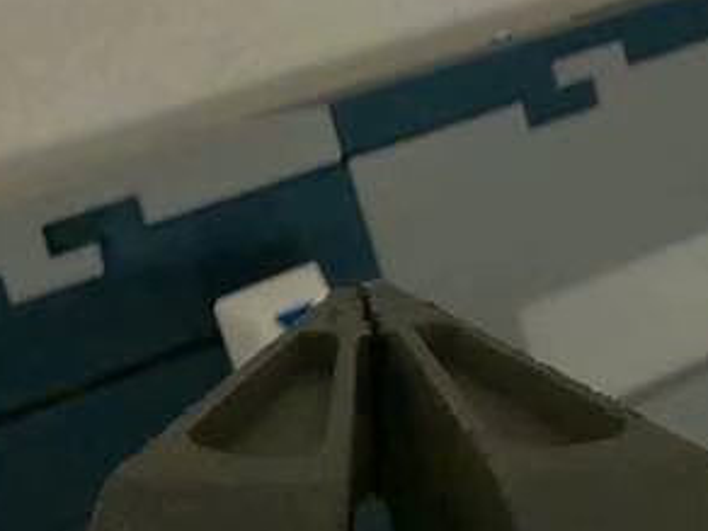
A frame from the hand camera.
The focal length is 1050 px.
Identify whichever of pixel x=558, y=474 and pixel x=532, y=178 lies farther from the camera.
1. pixel x=532, y=178
2. pixel x=558, y=474
Answer:
1.
Relative to pixel x=243, y=464, how far back does pixel x=170, y=396 sit?
1. 16.4 centimeters
2. 9.0 centimeters
Answer:
2.
How far away does pixel x=1, y=166 sit from the point where this was shot?
1. 91.3 centimeters
2. 47.3 centimeters
3. 176.3 centimeters
4. 24.5 centimeters
Answer:
4.
Estimate, in the real 3D scene, the distance from pixel x=401, y=214 to pixel x=83, y=64.
1. 10.3 centimeters
2. 21.9 centimeters
Answer:
1.
